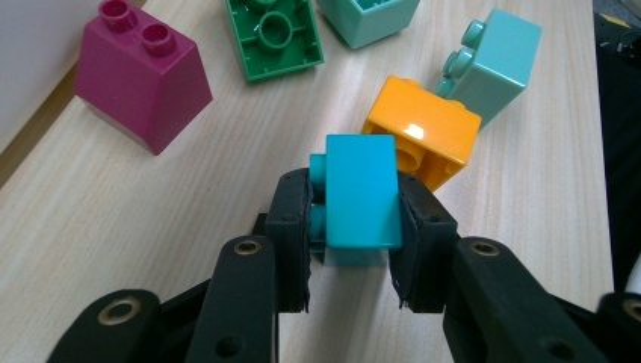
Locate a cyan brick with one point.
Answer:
[362,198]

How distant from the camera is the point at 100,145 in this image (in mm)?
117

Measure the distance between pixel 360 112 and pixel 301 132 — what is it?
2.6 cm

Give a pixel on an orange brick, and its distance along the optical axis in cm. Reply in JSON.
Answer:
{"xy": [424, 132], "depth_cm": 9.6}

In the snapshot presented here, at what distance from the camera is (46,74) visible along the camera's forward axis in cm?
10.7

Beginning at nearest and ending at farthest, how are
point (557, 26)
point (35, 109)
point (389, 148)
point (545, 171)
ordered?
point (389, 148), point (35, 109), point (545, 171), point (557, 26)

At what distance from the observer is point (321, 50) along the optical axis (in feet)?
0.427

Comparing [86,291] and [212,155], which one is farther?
[212,155]

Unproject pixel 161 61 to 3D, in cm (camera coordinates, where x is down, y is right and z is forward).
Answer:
(-3.7, -4.8, 9.9)

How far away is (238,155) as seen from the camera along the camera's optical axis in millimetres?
121

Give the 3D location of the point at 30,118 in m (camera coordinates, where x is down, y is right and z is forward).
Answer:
(-0.023, -0.104, 0.118)

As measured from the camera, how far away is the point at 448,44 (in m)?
0.155

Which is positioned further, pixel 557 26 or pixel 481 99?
pixel 557 26

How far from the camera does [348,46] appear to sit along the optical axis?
14.7 cm

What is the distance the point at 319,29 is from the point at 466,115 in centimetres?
8.2

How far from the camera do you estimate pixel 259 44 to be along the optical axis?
0.422 feet

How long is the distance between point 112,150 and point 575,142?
0.611 feet

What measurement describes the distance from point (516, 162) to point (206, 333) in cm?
13.2

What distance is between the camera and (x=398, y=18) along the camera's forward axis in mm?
139
